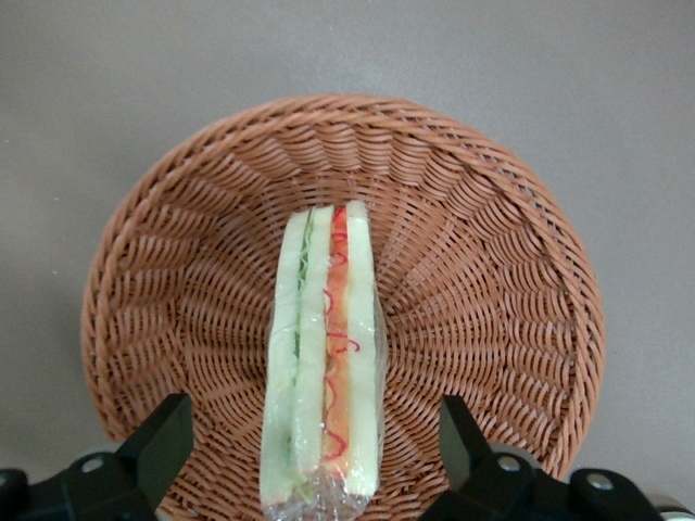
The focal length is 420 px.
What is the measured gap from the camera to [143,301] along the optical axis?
25.5 cm

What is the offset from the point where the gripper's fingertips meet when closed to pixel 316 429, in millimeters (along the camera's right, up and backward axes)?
(-2, -15, -10)

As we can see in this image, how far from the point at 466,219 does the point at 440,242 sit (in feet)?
0.069

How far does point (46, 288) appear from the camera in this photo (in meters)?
0.290

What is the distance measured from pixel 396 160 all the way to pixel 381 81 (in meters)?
0.057

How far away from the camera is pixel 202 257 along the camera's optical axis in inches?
10.72

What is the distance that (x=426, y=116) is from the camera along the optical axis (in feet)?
0.679

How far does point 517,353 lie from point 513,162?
12.6 cm

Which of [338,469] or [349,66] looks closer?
[338,469]

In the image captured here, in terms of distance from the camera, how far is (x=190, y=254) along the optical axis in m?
0.268

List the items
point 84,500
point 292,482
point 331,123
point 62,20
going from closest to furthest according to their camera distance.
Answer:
point 84,500
point 292,482
point 331,123
point 62,20

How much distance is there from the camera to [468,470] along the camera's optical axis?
112 mm

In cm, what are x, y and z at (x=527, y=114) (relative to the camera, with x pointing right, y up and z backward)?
(10.9, 9.4, -25.9)

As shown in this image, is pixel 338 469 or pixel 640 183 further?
pixel 640 183

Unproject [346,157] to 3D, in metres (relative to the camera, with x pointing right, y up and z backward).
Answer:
(-0.002, 0.062, -0.243)

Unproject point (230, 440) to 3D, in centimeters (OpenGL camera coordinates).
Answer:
(-8.3, -12.1, -29.1)

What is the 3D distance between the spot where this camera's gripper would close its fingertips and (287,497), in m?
0.040

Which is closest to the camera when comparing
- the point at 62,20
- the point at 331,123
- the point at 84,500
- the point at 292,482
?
the point at 84,500

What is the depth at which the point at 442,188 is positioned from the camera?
9.62 inches

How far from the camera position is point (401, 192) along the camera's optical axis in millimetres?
259

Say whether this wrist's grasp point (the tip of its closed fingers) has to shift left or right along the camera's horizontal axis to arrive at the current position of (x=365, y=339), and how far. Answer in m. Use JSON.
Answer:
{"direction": "right", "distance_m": 0.019}

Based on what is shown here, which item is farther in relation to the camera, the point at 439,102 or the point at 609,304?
the point at 609,304

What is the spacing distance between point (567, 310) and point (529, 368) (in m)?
0.052

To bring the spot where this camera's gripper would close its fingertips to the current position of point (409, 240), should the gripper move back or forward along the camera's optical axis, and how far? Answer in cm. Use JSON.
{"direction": "forward", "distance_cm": 9.8}

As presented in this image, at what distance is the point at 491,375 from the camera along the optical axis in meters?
0.279

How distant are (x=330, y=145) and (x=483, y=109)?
0.334ft

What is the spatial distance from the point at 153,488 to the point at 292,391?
0.239 feet
